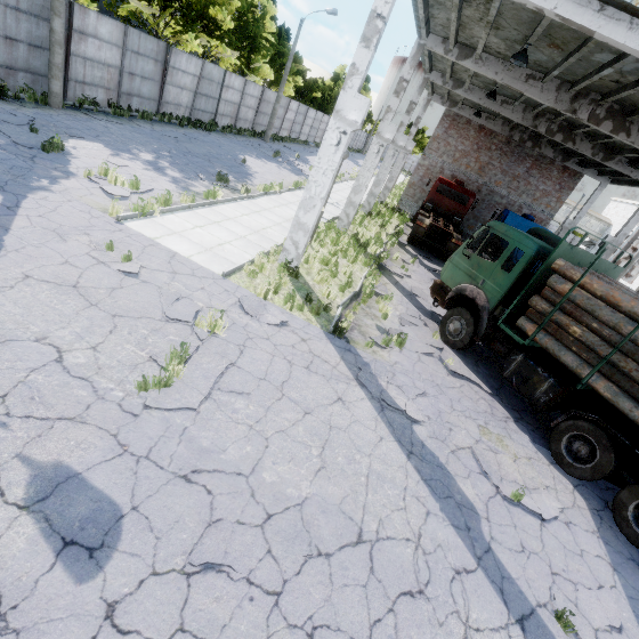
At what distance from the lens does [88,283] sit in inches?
272

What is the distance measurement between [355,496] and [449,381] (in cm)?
498

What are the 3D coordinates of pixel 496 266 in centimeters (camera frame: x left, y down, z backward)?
(-481, -142, -980)

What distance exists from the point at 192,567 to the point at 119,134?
1767 centimetres

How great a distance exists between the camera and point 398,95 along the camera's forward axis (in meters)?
14.7

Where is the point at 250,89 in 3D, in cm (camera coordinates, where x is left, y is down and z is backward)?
(539, -1811, -2951)

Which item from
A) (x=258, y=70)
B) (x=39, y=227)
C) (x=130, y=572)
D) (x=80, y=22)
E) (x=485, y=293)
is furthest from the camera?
(x=258, y=70)

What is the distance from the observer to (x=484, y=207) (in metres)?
27.5

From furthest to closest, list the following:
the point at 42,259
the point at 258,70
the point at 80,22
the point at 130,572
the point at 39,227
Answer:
the point at 258,70
the point at 80,22
the point at 39,227
the point at 42,259
the point at 130,572

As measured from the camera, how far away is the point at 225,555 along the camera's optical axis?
12.8 ft

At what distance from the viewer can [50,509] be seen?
3.70 metres

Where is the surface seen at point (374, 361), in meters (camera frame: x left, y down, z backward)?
(-1.30, 0.98, -8.44)

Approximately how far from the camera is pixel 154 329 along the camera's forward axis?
6.56 metres

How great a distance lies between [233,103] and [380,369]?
2767 cm

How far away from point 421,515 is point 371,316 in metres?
6.08

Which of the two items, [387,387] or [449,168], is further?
[449,168]

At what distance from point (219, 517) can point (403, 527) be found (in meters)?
2.59

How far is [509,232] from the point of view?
967cm

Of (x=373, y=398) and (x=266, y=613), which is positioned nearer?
(x=266, y=613)

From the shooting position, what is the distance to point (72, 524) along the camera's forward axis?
3.66m

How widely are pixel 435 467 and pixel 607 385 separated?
4.06 metres

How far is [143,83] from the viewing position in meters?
20.0

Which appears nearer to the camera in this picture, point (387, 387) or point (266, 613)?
point (266, 613)
